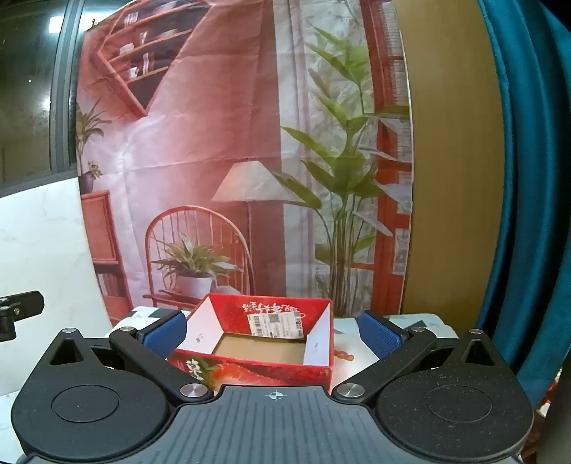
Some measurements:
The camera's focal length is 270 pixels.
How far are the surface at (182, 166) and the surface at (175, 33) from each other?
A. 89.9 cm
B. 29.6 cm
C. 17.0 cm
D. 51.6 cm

D

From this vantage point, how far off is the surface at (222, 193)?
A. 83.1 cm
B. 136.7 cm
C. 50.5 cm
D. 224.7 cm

A

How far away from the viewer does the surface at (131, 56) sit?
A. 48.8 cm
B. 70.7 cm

B

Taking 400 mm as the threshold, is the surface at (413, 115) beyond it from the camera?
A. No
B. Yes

B

